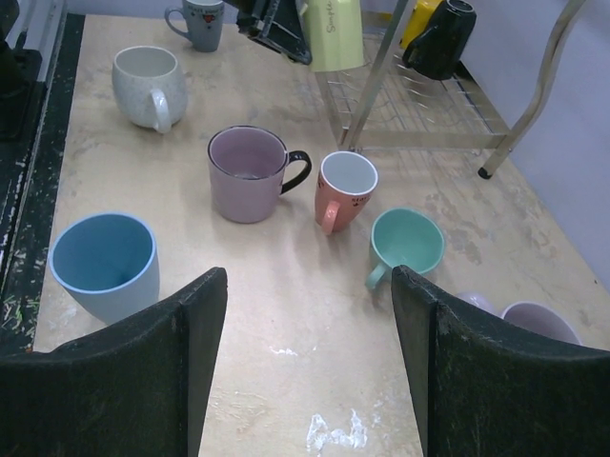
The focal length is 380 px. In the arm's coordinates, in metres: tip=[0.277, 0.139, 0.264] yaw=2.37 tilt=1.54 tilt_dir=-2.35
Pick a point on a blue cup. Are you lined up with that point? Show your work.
Blue cup: pixel (102, 259)
Spot straight below the gripper: (259, 411)
Error right in the image ~ -0.160 m
Error up in the image ~ 0.113 m
Image right, in the arm's axes = (cos(yaw), sin(yaw)) = (cos(2.37), sin(2.37)) = (-0.717, 0.697)
Image up, in the arm's axes = (-sin(yaw), cos(yaw)) = (-0.697, -0.717)
Move = error right * image right + error up * image up = -0.160 * (-0.717, 0.697) + 0.113 * (-0.697, -0.717) = (0.036, -0.193) m
Target = tip + move = (0.277, 0.139) + (0.036, -0.193) = (0.313, -0.054) m
Length of the move = sqrt(0.036**2 + (-0.193)**2) = 0.196 m
Lined up (within 0.02 m)? 0.196 >= 0.02, so no
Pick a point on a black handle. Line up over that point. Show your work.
Black handle: pixel (295, 156)
Spot straight below the gripper: (259, 411)
Error right in the image ~ 0.016 m
Error up in the image ~ 0.265 m
Image right, in the arm's axes = (cos(yaw), sin(yaw)) = (cos(2.37), sin(2.37)) = (-0.717, 0.697)
Image up, in the arm's axes = (-sin(yaw), cos(yaw)) = (-0.697, -0.717)
Move = error right * image right + error up * image up = 0.016 * (-0.717, 0.697) + 0.265 * (-0.697, -0.717) = (-0.196, -0.179) m
Target = tip + move = (0.277, 0.139) + (-0.196, -0.179) = (0.081, -0.040) m
Length of the move = sqrt((-0.196)**2 + (-0.179)**2) = 0.265 m
Lined up before the move (within 0.02 m)? 0.265 >= 0.02, so no
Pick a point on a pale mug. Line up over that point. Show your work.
Pale mug: pixel (149, 83)
Spot straight below the gripper: (259, 411)
Error right in the image ~ -0.173 m
Error up in the image ~ 0.355 m
Image right, in the arm's axes = (cos(yaw), sin(yaw)) = (cos(2.37), sin(2.37)) = (-0.717, 0.697)
Image up, in the arm's axes = (-sin(yaw), cos(yaw)) = (-0.697, -0.717)
Move = error right * image right + error up * image up = -0.173 * (-0.717, 0.697) + 0.355 * (-0.697, -0.717) = (-0.123, -0.375) m
Target = tip + move = (0.277, 0.139) + (-0.123, -0.375) = (0.154, -0.236) m
Length of the move = sqrt((-0.123)**2 + (-0.375)**2) = 0.395 m
Lined up before the move (within 0.02 m)? 0.395 >= 0.02, so no
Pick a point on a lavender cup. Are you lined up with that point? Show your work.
Lavender cup: pixel (249, 157)
Spot straight below the gripper: (259, 411)
Error right in the image ~ -0.039 m
Error up in the image ~ 0.286 m
Image right, in the arm's axes = (cos(yaw), sin(yaw)) = (cos(2.37), sin(2.37)) = (-0.717, 0.697)
Image up, in the arm's axes = (-sin(yaw), cos(yaw)) = (-0.697, -0.717)
Move = error right * image right + error up * image up = -0.039 * (-0.717, 0.697) + 0.286 * (-0.697, -0.717) = (-0.171, -0.232) m
Target = tip + move = (0.277, 0.139) + (-0.171, -0.232) = (0.106, -0.093) m
Length of the move = sqrt((-0.171)**2 + (-0.232)**2) = 0.288 m
Lined up (within 0.02 m)? 0.288 >= 0.02, so no
